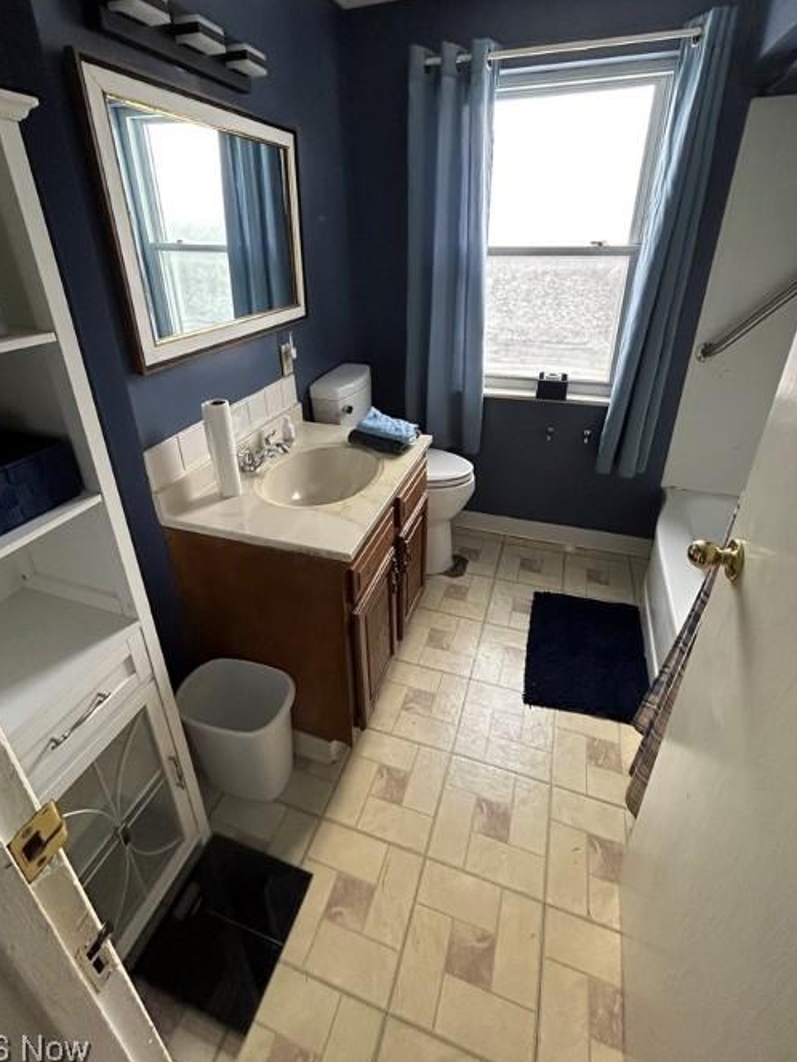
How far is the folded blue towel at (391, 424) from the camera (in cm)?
177.3
